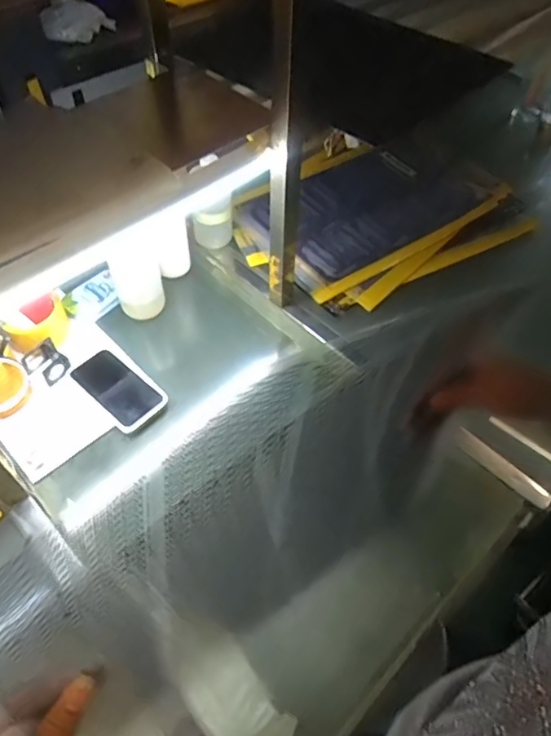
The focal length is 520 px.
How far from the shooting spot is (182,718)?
0.537 m

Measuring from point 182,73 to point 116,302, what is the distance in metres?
0.361

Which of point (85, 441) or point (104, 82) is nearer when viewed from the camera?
point (85, 441)

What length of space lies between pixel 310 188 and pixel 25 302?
0.621 m

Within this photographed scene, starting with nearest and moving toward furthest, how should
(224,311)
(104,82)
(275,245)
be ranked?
1. (275,245)
2. (224,311)
3. (104,82)

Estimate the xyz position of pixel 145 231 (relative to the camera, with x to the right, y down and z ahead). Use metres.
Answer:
(-0.204, -0.214, 0.818)

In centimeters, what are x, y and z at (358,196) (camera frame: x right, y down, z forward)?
(18.3, -38.0, 115.2)

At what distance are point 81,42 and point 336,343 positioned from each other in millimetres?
1320

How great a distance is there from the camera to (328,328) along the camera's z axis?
2.908 ft

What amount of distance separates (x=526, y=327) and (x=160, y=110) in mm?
868

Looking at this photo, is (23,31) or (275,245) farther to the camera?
(23,31)

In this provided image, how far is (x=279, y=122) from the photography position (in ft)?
2.103

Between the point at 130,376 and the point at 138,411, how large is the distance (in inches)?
2.43

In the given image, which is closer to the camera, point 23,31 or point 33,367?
point 33,367

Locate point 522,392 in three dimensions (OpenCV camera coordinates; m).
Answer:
(0.225, 0.022, 0.476)

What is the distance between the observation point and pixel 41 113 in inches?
25.61

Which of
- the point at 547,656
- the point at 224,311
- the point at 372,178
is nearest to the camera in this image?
the point at 547,656

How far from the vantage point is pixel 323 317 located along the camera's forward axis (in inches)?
35.17

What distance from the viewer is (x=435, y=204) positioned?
1.160m

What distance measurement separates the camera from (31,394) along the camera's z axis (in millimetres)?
774

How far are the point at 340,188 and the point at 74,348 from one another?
667mm

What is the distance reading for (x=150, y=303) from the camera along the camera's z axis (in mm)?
861

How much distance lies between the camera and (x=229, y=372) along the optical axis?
85.9cm
